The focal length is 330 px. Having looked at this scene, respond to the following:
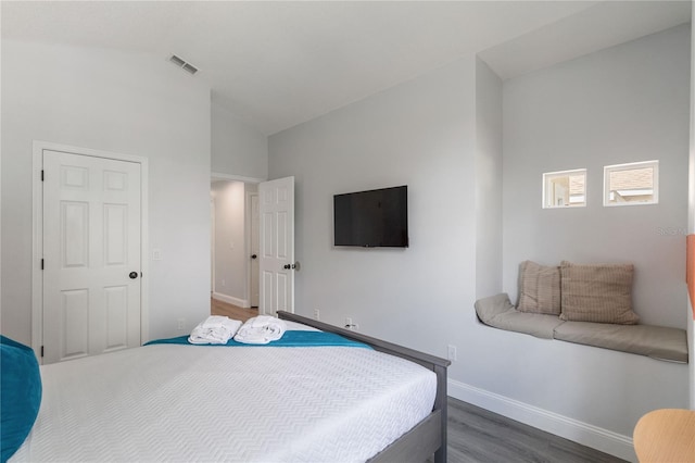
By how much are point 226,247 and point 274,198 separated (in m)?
2.60

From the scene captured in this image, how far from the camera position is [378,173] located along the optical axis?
3.38 meters

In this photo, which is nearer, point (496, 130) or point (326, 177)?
point (496, 130)

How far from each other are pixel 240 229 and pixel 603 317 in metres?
5.28

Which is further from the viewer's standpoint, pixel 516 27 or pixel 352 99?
pixel 352 99

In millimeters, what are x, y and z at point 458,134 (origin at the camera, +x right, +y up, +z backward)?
(935, 816, -2746)

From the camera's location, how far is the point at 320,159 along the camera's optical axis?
13.1 ft

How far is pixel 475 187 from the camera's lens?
2656mm

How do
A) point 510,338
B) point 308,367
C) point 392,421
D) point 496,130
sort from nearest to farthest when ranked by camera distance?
point 392,421
point 308,367
point 510,338
point 496,130

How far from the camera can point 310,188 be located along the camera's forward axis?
414cm

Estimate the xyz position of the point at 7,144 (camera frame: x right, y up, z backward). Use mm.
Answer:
(-2594, 666, -2492)

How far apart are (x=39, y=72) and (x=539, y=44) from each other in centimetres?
396

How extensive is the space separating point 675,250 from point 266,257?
403 centimetres

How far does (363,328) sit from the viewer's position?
11.5 feet

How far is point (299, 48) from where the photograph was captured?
2881 mm

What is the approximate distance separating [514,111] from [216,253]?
5811 mm

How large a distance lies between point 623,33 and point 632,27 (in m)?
0.06

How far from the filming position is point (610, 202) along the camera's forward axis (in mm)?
2514

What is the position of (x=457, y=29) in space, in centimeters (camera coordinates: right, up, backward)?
(83, 151, -246)

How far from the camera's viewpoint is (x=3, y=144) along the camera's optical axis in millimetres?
2479

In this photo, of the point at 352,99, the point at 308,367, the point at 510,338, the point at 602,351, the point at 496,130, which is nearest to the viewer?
the point at 308,367

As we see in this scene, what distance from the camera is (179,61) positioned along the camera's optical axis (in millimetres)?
3217

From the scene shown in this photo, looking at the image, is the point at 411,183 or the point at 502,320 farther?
the point at 411,183
